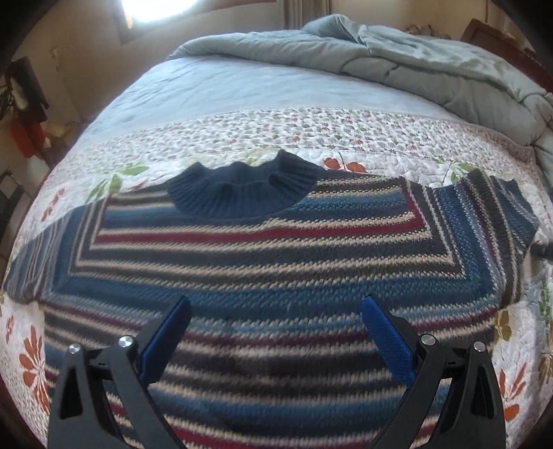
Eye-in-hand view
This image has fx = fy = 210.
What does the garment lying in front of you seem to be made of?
It seems to be made of knitted yarn.
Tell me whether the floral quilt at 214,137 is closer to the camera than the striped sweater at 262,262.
No
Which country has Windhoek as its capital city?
Windhoek is the capital of Namibia.
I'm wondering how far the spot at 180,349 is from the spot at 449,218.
About 30.5 cm
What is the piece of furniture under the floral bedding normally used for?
Sleeping or resting
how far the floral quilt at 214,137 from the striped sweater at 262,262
About 25.7 cm
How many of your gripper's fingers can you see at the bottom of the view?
Two fingers
